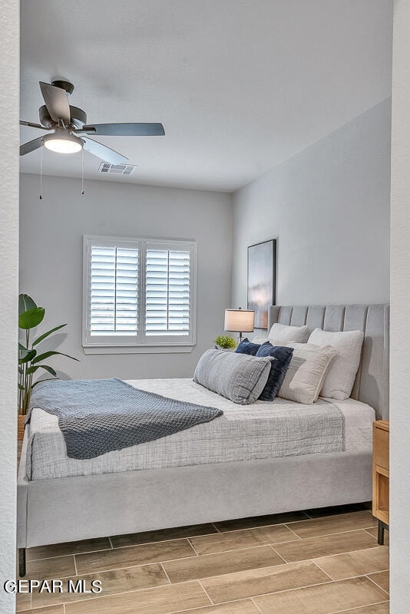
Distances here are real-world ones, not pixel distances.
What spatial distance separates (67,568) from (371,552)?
5.19 ft

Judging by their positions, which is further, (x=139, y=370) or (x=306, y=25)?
(x=139, y=370)

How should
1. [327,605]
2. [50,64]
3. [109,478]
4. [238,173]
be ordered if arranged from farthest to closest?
1. [238,173]
2. [50,64]
3. [109,478]
4. [327,605]

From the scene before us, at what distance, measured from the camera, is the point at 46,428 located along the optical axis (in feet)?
8.26

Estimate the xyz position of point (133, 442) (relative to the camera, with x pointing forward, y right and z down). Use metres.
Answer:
(2.62, -0.38, 0.73)

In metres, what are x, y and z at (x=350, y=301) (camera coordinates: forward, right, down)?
(3.83, 1.14, -0.05)

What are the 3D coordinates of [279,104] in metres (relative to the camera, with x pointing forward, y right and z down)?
(3.60, 0.55, -1.49)

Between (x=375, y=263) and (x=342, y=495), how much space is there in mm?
1625

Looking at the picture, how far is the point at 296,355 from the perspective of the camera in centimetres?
349

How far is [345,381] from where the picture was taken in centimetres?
340

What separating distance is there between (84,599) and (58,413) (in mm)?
953

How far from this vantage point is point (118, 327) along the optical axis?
5836mm

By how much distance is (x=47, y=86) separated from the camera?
260cm

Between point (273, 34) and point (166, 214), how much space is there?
139 inches

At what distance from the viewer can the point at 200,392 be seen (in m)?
3.59

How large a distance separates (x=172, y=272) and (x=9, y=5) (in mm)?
5162

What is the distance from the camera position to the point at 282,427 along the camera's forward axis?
9.68ft

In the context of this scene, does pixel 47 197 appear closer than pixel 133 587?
No

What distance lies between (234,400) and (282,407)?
0.32 metres

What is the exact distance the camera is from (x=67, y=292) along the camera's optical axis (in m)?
5.71

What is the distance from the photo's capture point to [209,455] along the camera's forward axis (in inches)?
109

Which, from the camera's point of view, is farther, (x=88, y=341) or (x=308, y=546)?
(x=88, y=341)

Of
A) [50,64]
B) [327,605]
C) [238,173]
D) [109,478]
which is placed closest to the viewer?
[327,605]
